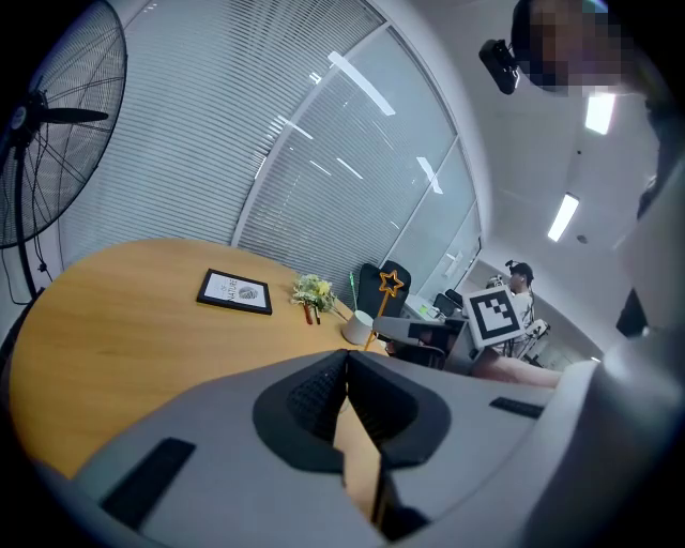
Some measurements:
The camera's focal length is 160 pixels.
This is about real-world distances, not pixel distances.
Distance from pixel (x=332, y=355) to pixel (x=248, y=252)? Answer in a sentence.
As the crow flies, pixel (x=248, y=252) to pixel (x=332, y=355) is 0.846 metres.

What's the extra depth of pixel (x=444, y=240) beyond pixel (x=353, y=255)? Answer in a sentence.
The extra depth of pixel (x=444, y=240) over pixel (x=353, y=255) is 0.623 metres.

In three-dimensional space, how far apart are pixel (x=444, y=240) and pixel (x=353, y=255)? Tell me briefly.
Straight-line distance, pixel (x=444, y=240) to pixel (x=353, y=255): 1.356 metres.

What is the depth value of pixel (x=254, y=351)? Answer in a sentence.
The estimated depth of pixel (x=254, y=351) from the camera is 0.308 metres.

